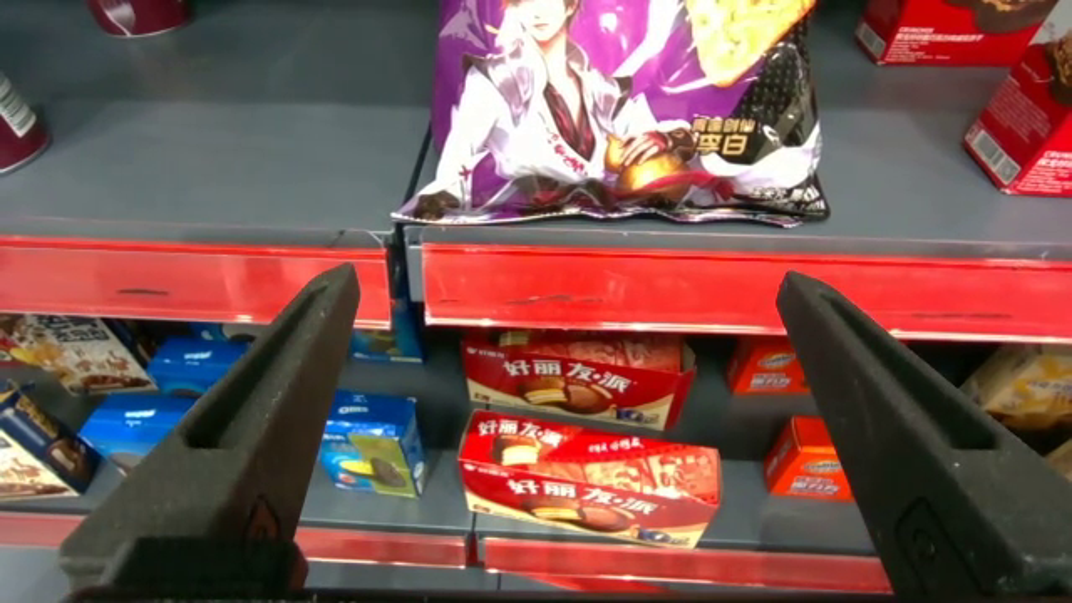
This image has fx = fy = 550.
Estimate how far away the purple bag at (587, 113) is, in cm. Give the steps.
Physical size ≈ 15.6 cm
Opposite edges: (432, 113), (814, 113)
Size in the image = 814 − 432 = 382 px
Depth = focal length × physical size ÷ size in the image = 550 × 15.6 ÷ 382 = 22.5 cm
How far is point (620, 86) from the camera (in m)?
0.204
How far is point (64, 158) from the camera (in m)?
0.295
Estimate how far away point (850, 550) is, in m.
0.528
